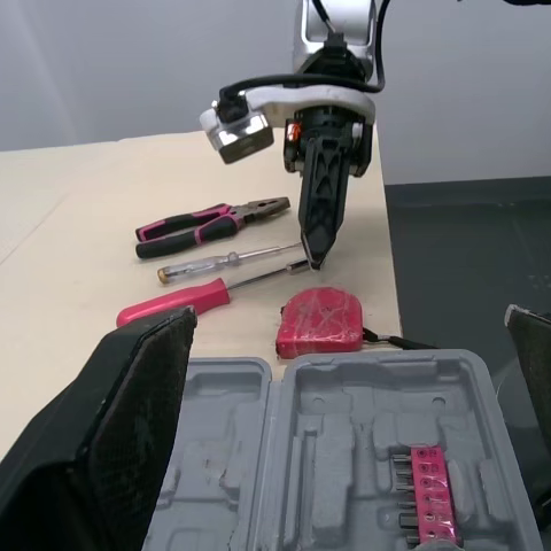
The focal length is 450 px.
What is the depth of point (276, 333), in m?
0.333
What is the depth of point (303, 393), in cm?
27.3
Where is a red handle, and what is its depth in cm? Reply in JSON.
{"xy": [203, 297], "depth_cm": 35.5}
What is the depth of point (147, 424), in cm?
7.1
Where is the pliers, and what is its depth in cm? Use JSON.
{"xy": [180, 232], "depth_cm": 45.5}
